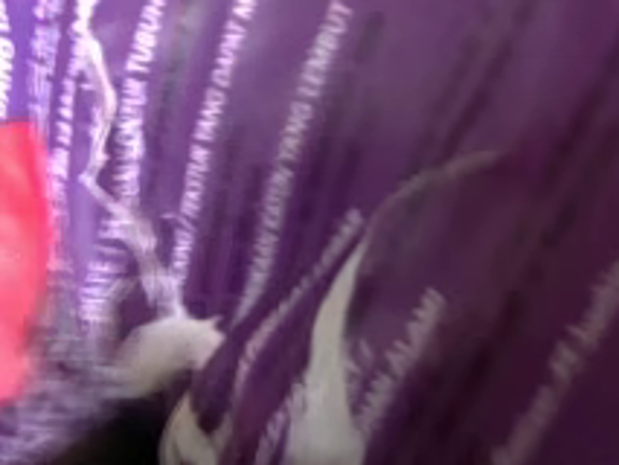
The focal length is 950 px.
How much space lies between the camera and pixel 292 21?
0.069 m

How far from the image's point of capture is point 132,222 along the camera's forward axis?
8.3 cm

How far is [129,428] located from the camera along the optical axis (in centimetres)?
8.9

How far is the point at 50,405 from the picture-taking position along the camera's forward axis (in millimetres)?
100

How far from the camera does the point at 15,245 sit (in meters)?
0.103
